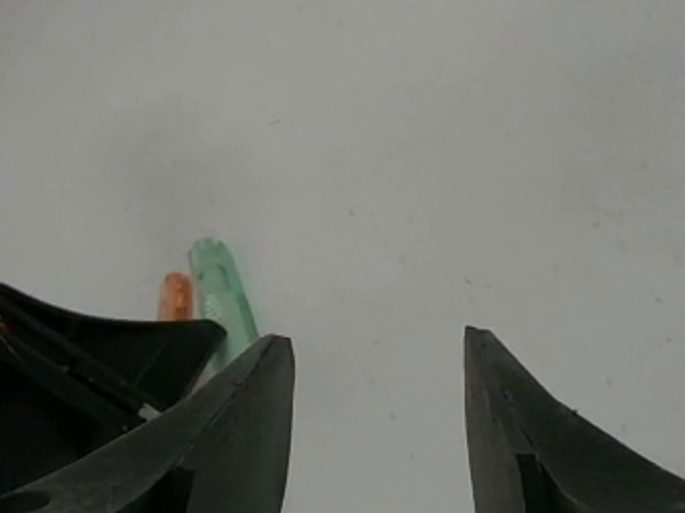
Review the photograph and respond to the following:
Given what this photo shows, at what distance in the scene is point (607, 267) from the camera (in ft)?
1.004

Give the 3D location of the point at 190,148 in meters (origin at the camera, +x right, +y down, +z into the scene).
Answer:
(-0.092, -0.067, 0.500)

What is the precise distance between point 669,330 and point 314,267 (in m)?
0.190

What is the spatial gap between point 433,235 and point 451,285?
0.026m

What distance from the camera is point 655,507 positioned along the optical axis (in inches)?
2.68

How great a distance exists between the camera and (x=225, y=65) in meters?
0.482

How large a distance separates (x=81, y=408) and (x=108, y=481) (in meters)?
0.270

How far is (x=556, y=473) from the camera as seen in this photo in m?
0.081

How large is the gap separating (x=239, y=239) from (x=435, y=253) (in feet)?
0.460

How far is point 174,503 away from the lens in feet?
0.253

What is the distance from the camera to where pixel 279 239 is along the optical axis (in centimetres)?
43.9

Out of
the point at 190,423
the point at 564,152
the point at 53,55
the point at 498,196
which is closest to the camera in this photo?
the point at 190,423

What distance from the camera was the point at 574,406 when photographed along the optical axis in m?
0.312

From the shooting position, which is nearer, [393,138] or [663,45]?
[663,45]

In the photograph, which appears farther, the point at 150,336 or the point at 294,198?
the point at 294,198

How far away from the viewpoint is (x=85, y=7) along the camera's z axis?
604 millimetres

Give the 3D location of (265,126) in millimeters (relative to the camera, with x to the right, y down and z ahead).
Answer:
(-42, -73, 452)

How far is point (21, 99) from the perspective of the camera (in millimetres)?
666

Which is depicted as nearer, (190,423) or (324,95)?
(190,423)

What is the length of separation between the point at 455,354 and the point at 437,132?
0.102 meters

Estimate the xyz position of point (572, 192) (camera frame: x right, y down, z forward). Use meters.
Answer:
(0.094, -0.026, 0.318)

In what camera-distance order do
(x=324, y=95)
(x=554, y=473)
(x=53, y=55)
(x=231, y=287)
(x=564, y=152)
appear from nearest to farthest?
(x=554, y=473)
(x=564, y=152)
(x=324, y=95)
(x=231, y=287)
(x=53, y=55)

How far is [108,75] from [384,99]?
10.46 inches
